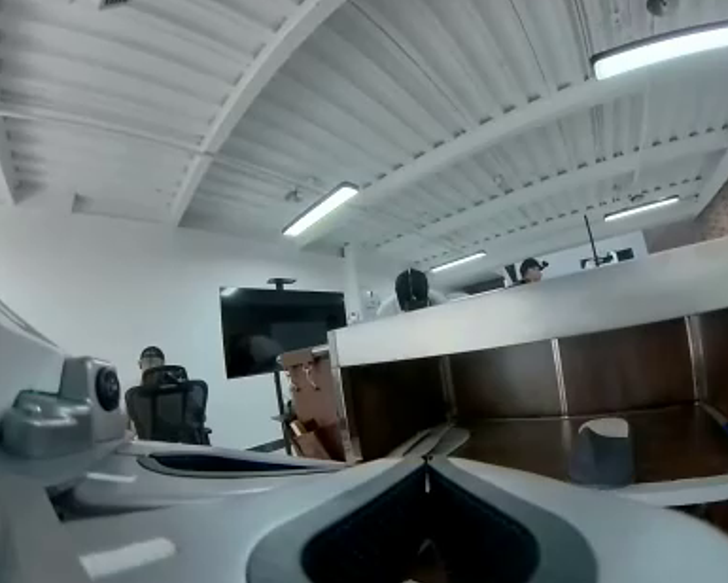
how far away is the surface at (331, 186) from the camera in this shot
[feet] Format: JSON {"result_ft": 10.6}
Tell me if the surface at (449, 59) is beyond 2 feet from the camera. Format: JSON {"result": true}
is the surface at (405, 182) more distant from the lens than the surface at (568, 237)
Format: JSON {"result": false}
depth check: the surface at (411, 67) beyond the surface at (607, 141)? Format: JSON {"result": false}
